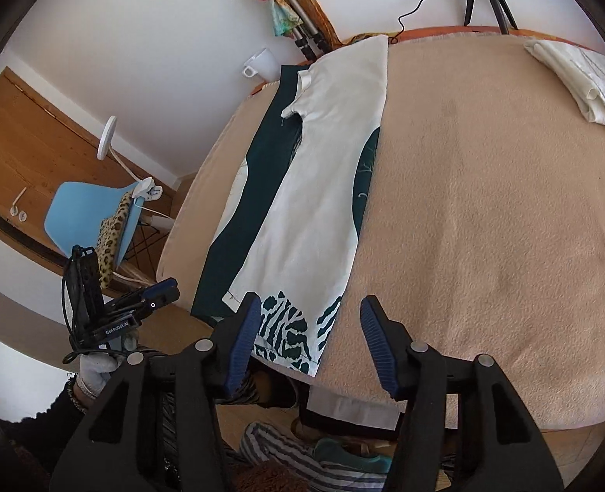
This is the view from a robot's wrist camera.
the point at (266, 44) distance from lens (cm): 47.2
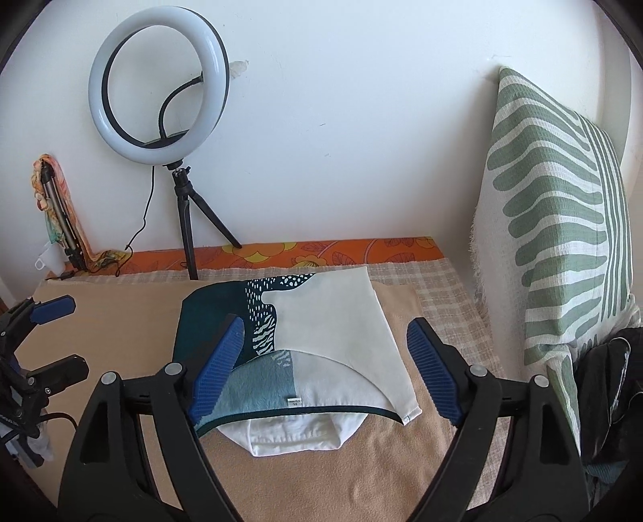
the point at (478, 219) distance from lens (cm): 43.4
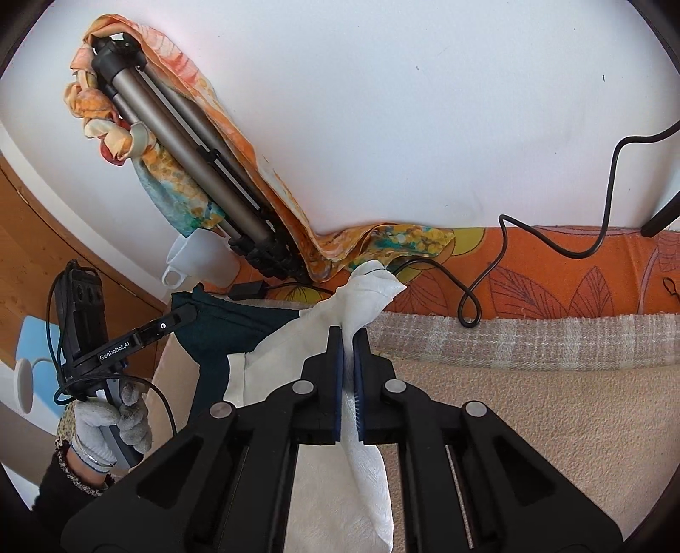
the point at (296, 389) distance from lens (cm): 7.8
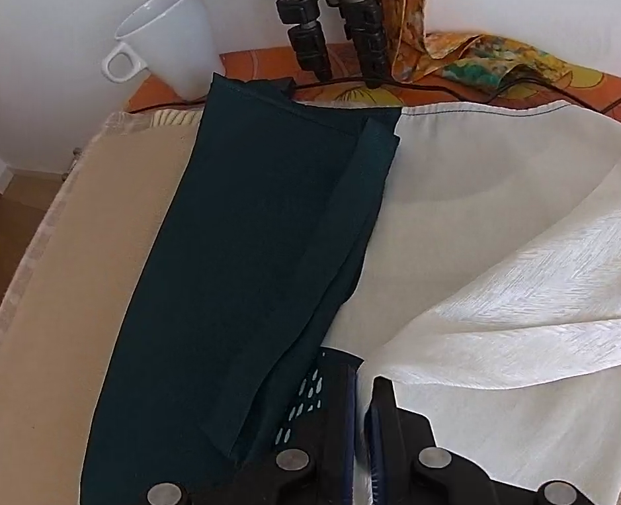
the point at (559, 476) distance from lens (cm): 11.8
